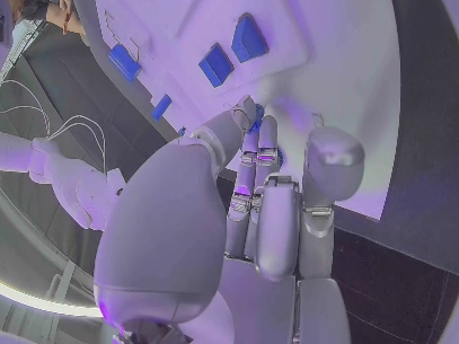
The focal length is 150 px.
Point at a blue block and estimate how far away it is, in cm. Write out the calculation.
Location: (217, 65)
Edges: (208, 53), (225, 79)
Apparent size = sqrt((225 - 208)^2 + (79 - 53)^2) = 31 px
Actual size: about 2.1 cm
Depth = focal length * actual size / apparent size = 150 * 2.1 / 31 = 10.2 cm
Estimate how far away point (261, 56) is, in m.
0.09
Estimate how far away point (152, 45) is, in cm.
17.7
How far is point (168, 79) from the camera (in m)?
0.22
